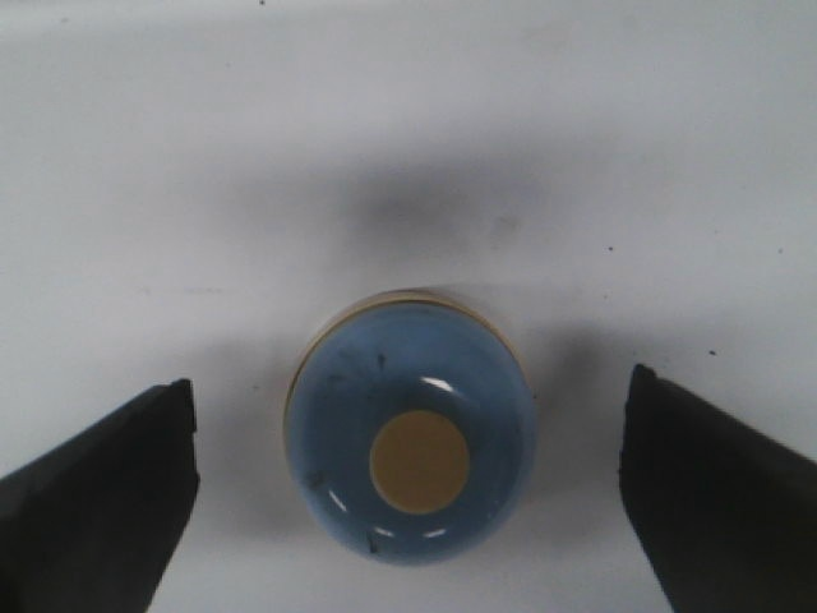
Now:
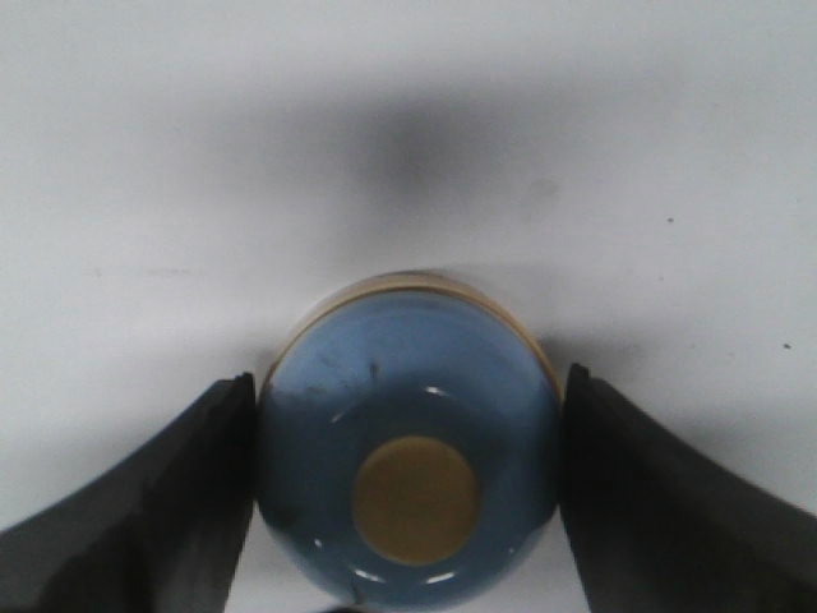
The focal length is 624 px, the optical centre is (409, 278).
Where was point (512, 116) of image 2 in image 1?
[479, 167]
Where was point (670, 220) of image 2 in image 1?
[610, 248]
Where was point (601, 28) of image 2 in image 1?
[549, 98]
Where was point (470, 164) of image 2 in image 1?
[446, 205]
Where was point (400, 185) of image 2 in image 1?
[390, 223]
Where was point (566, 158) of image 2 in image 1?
[524, 200]
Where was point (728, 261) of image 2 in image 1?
[660, 281]
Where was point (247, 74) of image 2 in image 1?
[267, 138]
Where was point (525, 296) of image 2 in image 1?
[494, 312]
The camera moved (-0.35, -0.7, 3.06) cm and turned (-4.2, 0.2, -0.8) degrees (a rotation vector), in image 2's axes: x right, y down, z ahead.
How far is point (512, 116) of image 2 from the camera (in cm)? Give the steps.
Same point in image 1: (479, 167)
Lens distortion: small
Corrected for the turn = (479, 167) rotated by (4.2, -0.2, 0.8) degrees = (480, 120)
Parallax in x = 480 - 512 = -32 px
Pixels from centre = 480 - 409 = 71 px
Depth = (focal length × move right - pixels from centre × move ahead) / parallax = (624 × (-0.35) - 71 × 3.06) / (-32) = (-218.4 - 217.26) / (-32) = -435.66 / (-32) = 13.6 cm
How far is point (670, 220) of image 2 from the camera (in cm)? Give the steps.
Same point in image 1: (610, 248)
Lens distortion: small
Corrected for the turn = (610, 248) rotated by (4.2, -0.2, 0.8) degrees = (610, 205)
Parallax in x = 610 - 670 = -60 px
Pixels from centre = 610 - 409 = 201 px
Depth = (focal length × move right - pixels from centre × move ahead) / parallax = (624 × (-0.35) - 201 × 3.06) / (-60) = (-218.4 - 615.06) / (-60) = -833.46 / (-60) = 13.9 cm
